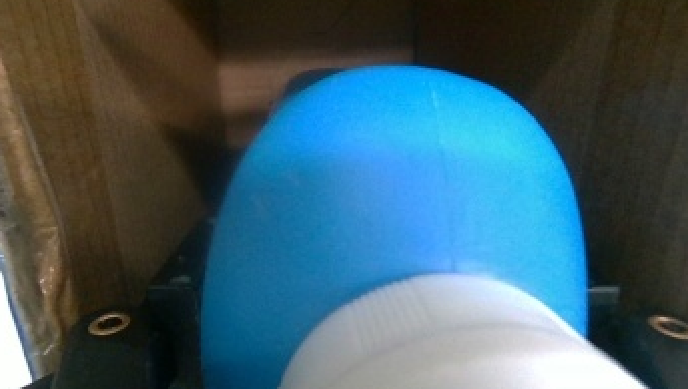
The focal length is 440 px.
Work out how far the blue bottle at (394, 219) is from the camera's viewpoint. 6.6cm
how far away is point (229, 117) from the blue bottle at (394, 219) 16.0cm
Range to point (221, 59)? 19.9cm
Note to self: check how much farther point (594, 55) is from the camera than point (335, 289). 2.2cm
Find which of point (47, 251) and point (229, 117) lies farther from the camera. point (229, 117)
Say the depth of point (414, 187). 6.6cm
